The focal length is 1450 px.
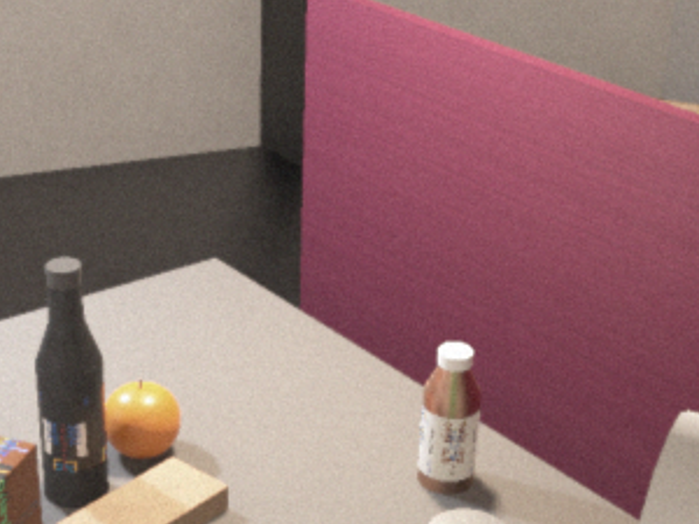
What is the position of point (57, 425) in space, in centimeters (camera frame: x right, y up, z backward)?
(-25.8, -14.4, -126.2)

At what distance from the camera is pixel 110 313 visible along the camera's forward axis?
1.648 metres

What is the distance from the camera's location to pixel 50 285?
122.3cm

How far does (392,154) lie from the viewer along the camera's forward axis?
1.700 m

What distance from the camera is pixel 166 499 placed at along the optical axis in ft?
4.178

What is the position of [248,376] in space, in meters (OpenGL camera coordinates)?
(-0.108, -0.121, -1.529)

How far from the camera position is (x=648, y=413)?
1478mm

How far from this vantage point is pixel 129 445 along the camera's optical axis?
52.99 inches

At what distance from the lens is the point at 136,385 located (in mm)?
1366

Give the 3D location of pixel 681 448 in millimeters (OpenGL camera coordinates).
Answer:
(115, -65, -507)

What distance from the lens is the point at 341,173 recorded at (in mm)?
1787

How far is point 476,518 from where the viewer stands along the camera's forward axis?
105.2 cm
